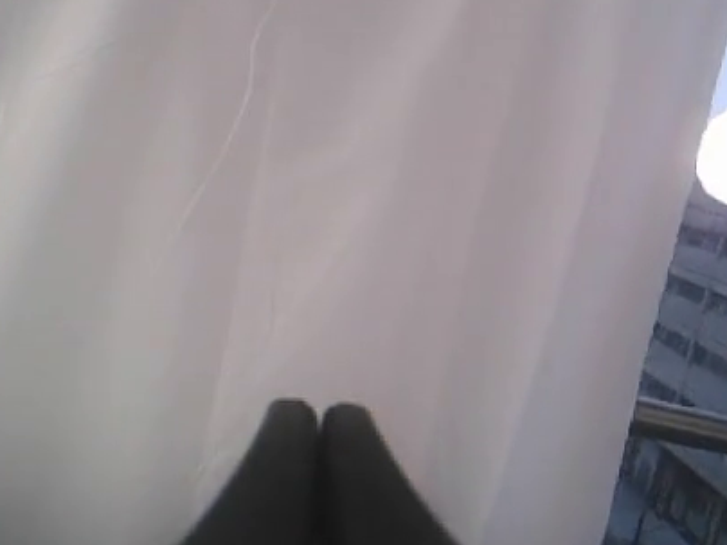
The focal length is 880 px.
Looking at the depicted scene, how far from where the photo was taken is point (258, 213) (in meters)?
0.789

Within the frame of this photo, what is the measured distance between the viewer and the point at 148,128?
0.766 m

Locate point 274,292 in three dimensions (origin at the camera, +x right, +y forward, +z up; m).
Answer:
(-0.081, 0.807, -0.018)

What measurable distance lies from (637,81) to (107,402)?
1.827 feet

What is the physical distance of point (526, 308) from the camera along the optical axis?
2.701 ft

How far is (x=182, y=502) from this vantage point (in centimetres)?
84.6

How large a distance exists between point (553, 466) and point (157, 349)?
38.9 cm

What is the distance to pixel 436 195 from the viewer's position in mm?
794

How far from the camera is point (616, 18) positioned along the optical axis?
763mm

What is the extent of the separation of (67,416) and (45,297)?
0.114 meters

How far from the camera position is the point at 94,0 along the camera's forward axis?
74.2 centimetres

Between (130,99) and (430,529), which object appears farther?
(130,99)

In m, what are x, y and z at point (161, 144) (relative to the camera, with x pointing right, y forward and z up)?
(-0.178, 0.770, 0.113)

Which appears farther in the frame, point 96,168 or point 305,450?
point 96,168

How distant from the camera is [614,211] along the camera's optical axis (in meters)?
0.806

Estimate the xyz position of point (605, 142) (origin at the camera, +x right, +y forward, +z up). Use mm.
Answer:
(213, 790, 115)

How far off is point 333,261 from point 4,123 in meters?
0.314

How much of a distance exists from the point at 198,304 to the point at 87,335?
106 millimetres

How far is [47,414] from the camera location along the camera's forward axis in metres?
0.822

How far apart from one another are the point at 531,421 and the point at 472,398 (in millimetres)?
62
